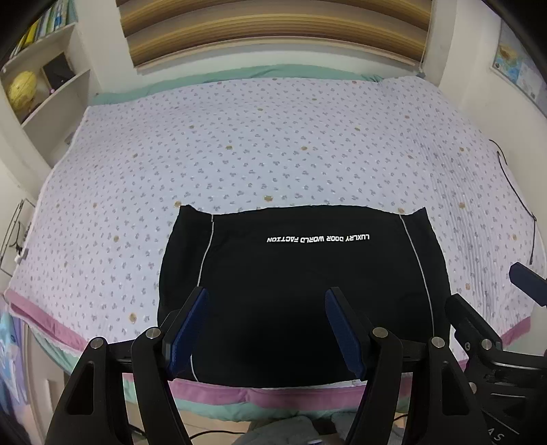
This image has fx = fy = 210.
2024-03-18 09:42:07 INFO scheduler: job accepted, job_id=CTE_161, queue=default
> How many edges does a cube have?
Twelve edges
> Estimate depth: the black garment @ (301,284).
27.9 cm
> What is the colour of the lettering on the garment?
White
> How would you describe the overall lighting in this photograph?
The scene is brightly and fairly evenly lit.
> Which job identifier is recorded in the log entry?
CTE_161
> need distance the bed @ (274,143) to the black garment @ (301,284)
40.6 cm
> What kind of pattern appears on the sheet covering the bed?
Small scattered specks
